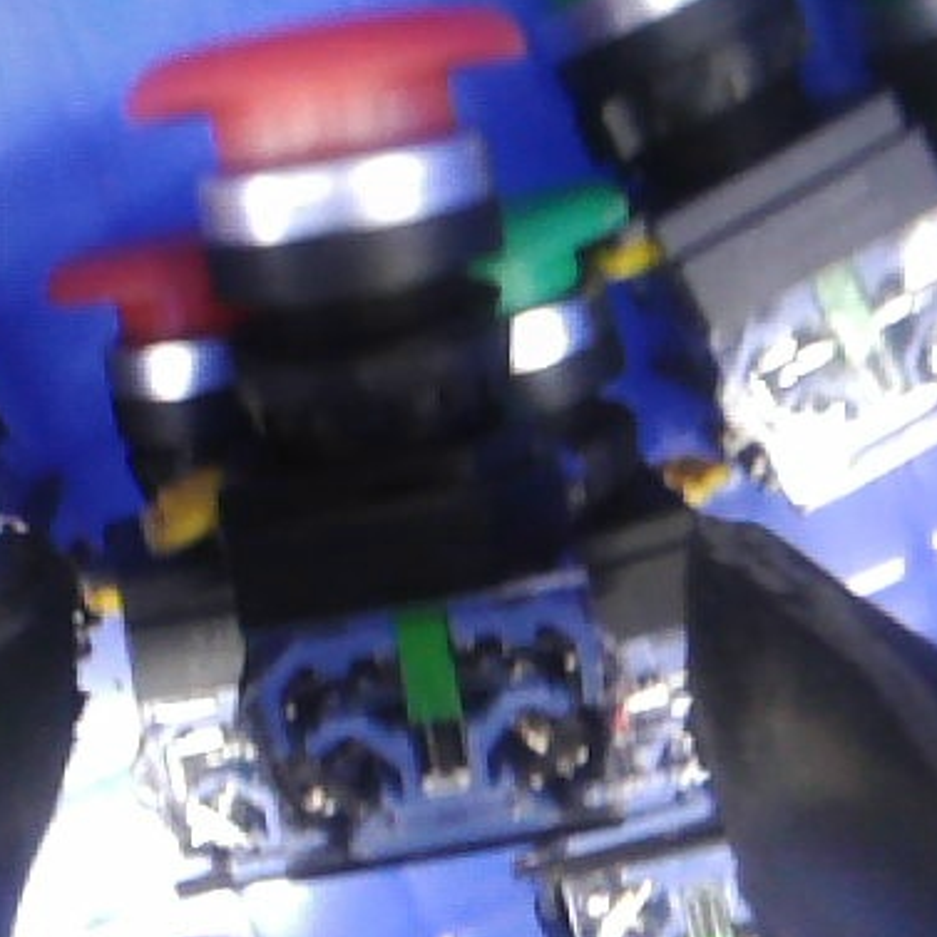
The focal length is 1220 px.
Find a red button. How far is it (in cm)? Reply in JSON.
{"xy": [359, 85], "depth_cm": 10.5}
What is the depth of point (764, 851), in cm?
9.7
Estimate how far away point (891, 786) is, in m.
0.078
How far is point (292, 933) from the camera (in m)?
0.175
